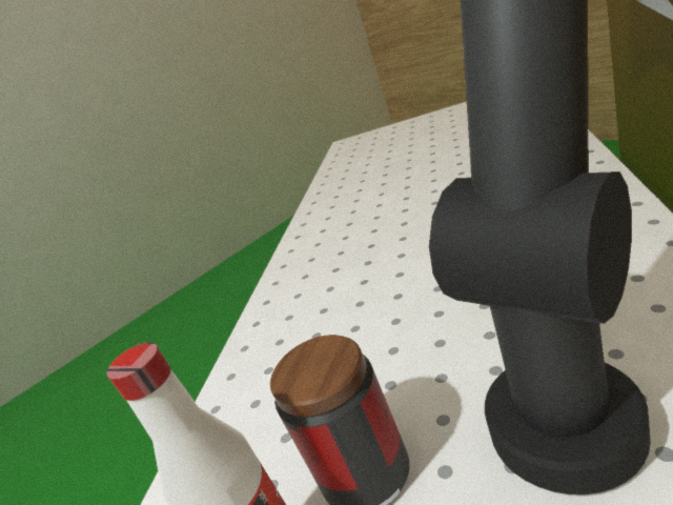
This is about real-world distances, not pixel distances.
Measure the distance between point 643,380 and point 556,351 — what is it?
161 millimetres

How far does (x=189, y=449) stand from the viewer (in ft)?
0.945

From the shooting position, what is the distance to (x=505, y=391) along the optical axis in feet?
1.365

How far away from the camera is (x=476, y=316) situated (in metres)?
0.569

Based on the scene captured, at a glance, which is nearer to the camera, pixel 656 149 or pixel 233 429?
pixel 233 429

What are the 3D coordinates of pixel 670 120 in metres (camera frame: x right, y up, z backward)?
(0.705, 0.279, -1.022)

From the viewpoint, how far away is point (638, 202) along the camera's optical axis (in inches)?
25.88

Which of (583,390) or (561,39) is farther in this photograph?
(583,390)

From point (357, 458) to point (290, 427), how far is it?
5.6cm

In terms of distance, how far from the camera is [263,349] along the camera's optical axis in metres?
0.660

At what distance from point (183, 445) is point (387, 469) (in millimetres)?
175

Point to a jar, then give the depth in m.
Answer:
(340,421), 0.350 m

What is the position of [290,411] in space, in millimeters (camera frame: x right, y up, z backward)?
(-34, -117, -356)

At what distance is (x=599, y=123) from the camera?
2.380m

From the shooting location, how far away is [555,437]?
0.364 m

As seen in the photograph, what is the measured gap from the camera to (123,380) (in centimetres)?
26.5

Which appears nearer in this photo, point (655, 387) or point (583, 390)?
point (583, 390)

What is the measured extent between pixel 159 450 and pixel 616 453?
0.307m
